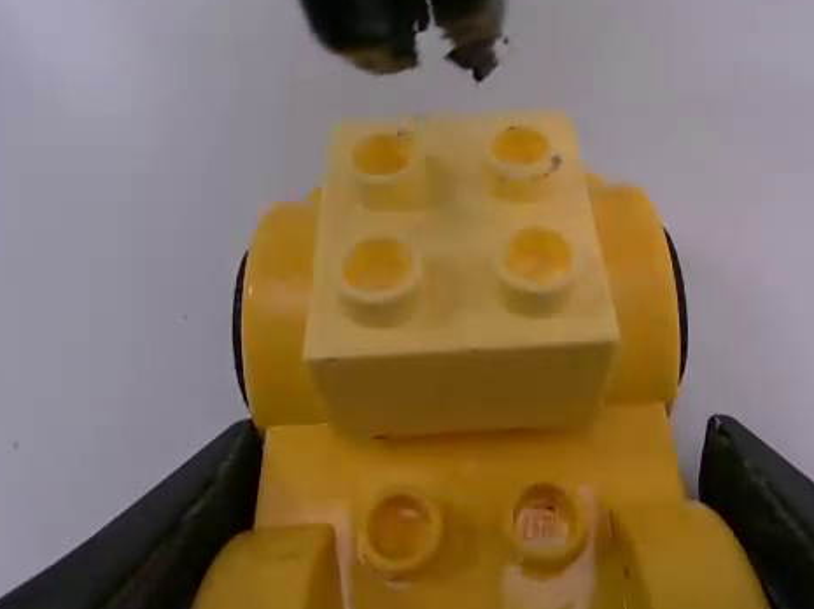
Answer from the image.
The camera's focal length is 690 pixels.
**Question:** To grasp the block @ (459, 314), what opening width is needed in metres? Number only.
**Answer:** 0.032

